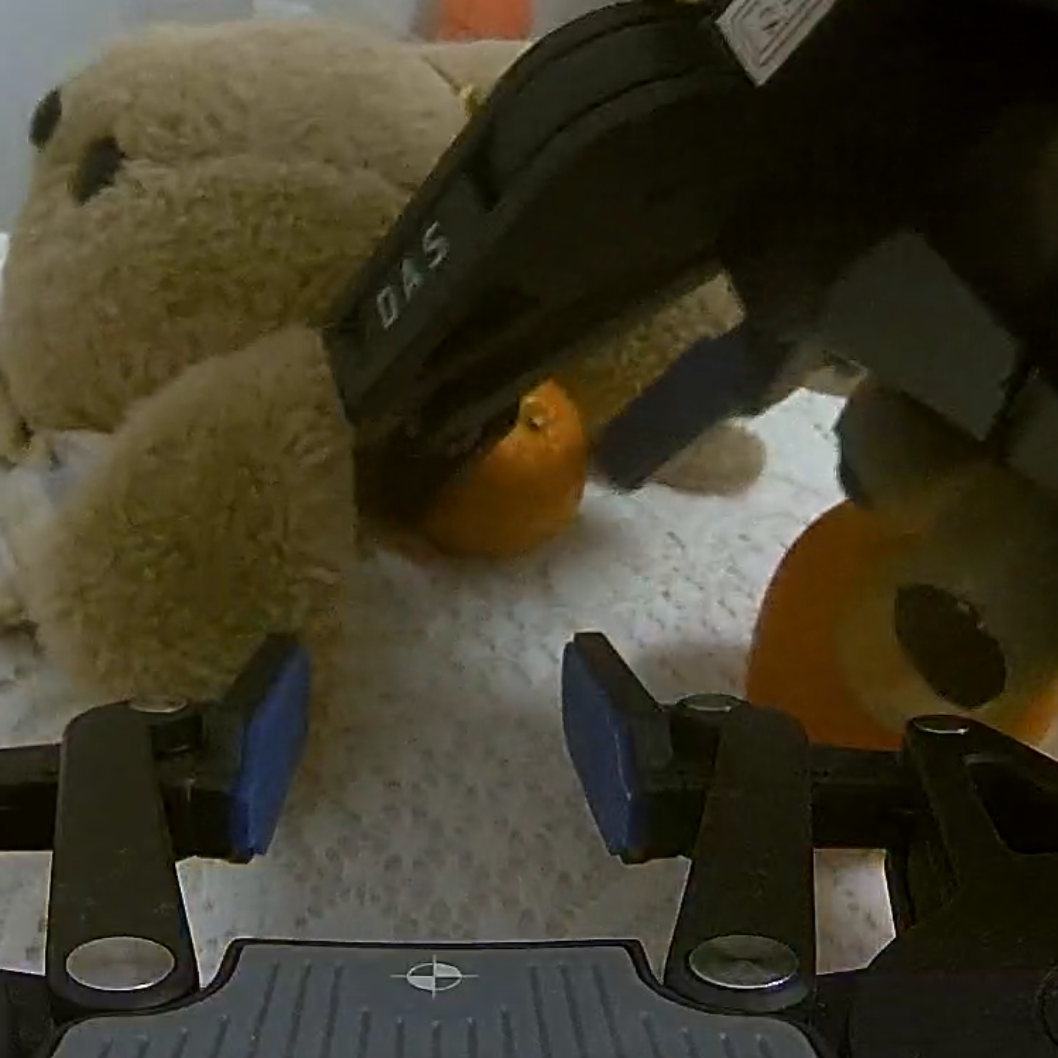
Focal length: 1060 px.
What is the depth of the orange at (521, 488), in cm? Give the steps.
Actual size ~ 4.2 cm
Edge pixels: (464, 554), (581, 420)
Size in the image = sqrt((581 - 464)**2 + (554 - 420)**2) = 178 px
Depth = focal length * actual size / size in the image = 1060 * 4.2 / 178 = 25.0 cm
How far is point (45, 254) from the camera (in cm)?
20.9
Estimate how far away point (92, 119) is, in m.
0.206
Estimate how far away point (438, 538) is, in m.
0.251
